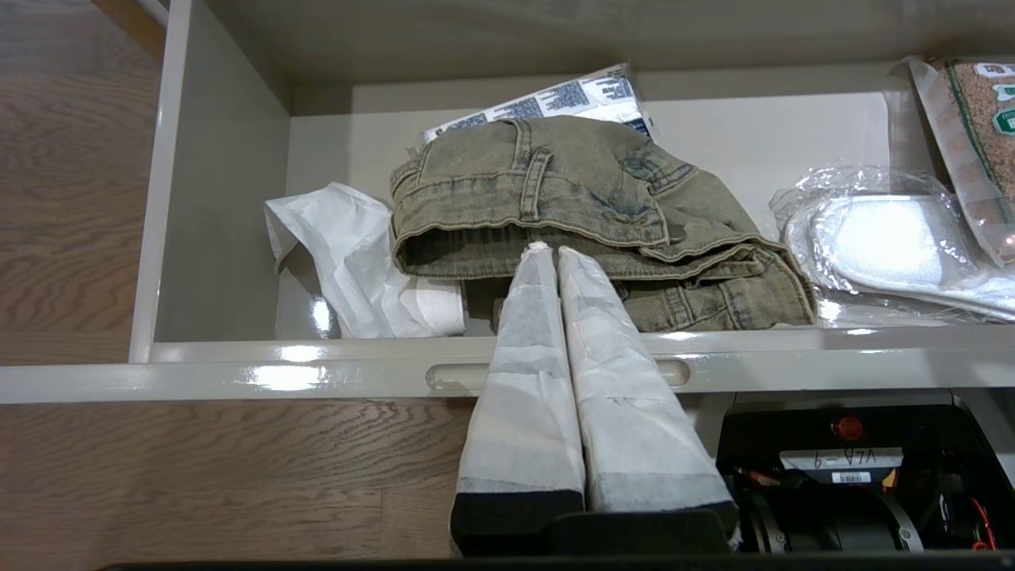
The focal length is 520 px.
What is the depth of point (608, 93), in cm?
46.5
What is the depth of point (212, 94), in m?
0.391
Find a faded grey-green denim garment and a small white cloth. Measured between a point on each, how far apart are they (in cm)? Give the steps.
Faded grey-green denim garment: pixel (565, 181), depth: about 32.8 cm
Small white cloth: pixel (389, 304), depth: about 40.0 cm
Gap across the image: about 15.1 cm
Depth gap = 40.0 - 32.8 = 7.2 cm
Total distance = sqrt(gap across the image^2 + depth gap^2) = sqrt(15.1^2 + 7.2^2) = 16.7 cm
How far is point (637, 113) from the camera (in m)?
0.465
